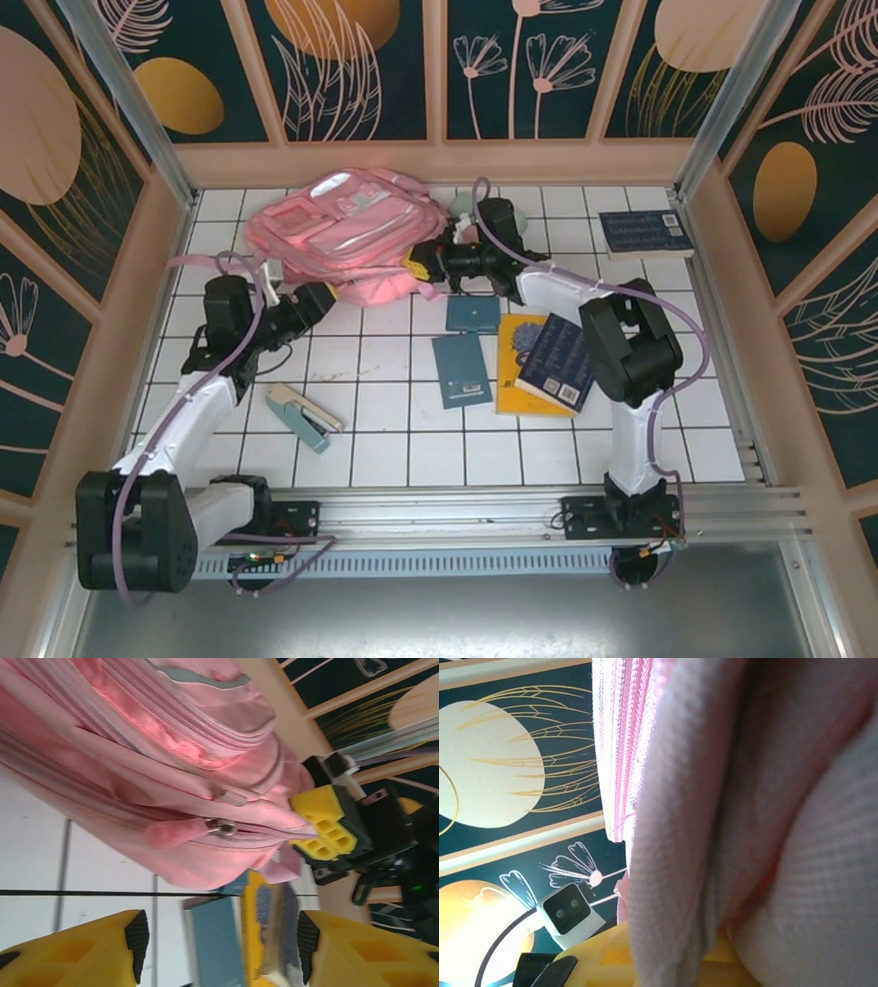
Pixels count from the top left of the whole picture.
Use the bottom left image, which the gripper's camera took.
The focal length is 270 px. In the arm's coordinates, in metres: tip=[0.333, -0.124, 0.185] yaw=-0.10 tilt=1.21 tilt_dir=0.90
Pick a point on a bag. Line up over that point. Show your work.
Bag: at (136, 761)
Where the gripper would land: (14, 936)
Offset right in the picture ≈ -0.025 m (measured parallel to the ground, though from here the point appears right of the landing spot)
Offset up in the picture ≈ 0.067 m
Picture right, in the arm's axes = (cos(yaw), sin(yaw)) = (cos(-0.10), sin(-0.10)) = (0.995, -0.100)
Picture up, in the arm's axes = (-sin(yaw), cos(yaw)) = (0.100, 0.995)
Move = offset right × picture right + offset up × picture up = -0.025 × (0.995, -0.100) + 0.067 × (0.100, 0.995) = (-0.018, 0.069) m
New position = tip + move = (0.333, -0.124) + (-0.018, 0.069) = (0.315, -0.055) m
Length of the move = √((-0.018)² + 0.069²) = 0.071 m
Lined up already (within 0.02 m)? 0.071 ≥ 0.02, so no
